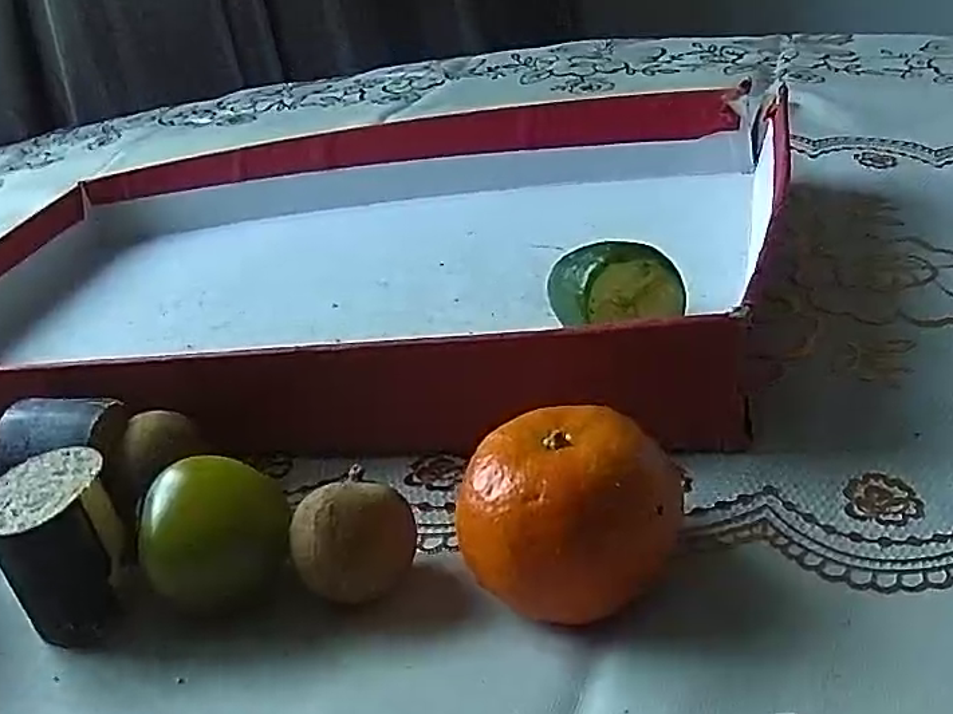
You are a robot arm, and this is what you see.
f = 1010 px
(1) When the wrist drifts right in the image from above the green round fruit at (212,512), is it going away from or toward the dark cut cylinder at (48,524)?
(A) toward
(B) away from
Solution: B
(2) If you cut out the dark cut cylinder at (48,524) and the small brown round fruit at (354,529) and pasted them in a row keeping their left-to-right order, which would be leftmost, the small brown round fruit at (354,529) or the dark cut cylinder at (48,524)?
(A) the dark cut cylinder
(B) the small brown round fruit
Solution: A
